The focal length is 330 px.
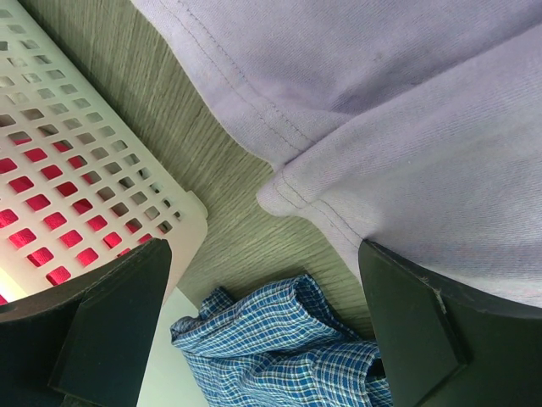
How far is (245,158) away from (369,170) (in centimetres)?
7.4

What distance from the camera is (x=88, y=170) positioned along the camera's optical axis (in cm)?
16.7

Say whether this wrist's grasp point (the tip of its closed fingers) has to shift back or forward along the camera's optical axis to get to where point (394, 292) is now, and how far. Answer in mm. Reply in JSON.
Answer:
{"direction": "back", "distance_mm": 41}

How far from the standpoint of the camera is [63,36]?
201 millimetres

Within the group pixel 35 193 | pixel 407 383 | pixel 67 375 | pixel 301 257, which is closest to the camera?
pixel 67 375

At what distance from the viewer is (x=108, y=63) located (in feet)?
0.624

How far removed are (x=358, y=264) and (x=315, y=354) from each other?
75mm

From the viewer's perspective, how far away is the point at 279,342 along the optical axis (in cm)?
21.6

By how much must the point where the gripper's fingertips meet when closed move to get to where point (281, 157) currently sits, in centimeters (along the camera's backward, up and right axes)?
(1.4, 3.8, 0.7)

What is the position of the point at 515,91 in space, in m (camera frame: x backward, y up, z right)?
(-0.082, 0.028, 0.061)

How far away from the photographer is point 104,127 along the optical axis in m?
0.189

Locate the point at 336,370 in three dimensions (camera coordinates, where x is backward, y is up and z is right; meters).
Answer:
(-0.170, -0.085, 0.033)

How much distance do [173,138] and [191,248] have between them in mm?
66

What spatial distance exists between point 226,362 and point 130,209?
0.160m

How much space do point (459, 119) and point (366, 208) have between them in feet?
0.158

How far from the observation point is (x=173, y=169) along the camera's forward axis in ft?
0.701

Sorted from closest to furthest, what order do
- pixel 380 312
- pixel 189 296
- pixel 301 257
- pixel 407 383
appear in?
pixel 407 383 → pixel 380 312 → pixel 301 257 → pixel 189 296

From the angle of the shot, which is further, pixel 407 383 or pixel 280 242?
pixel 280 242

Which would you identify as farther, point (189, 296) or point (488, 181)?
point (189, 296)

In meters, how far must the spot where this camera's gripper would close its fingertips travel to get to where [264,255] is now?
0.063

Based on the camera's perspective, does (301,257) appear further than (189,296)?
No

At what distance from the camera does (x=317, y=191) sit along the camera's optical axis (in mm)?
131

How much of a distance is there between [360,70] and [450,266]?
0.256 feet

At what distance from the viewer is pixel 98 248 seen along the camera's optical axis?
152 mm

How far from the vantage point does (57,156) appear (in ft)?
0.526

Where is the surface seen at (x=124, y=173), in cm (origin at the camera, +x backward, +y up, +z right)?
(-18.0, 1.7, -8.0)

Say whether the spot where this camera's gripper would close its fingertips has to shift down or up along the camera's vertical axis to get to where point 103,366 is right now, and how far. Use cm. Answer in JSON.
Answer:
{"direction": "down", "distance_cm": 2.5}
